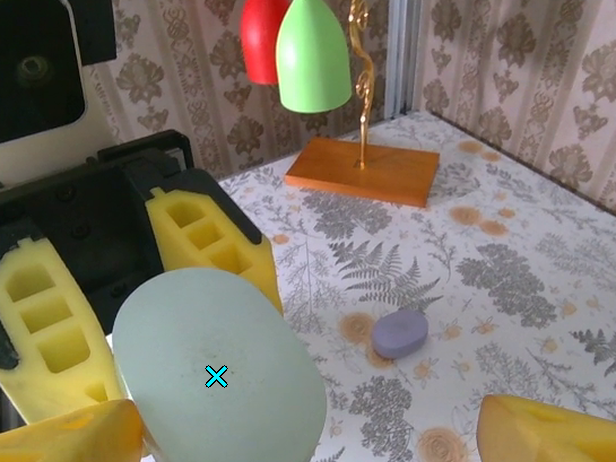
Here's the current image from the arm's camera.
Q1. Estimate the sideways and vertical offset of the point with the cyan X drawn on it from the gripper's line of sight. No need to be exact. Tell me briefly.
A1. Approximately 21mm to the left and 6mm up.

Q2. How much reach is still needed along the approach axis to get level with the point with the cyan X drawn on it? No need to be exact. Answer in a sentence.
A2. The point with the cyan X drawn on it: 7mm.

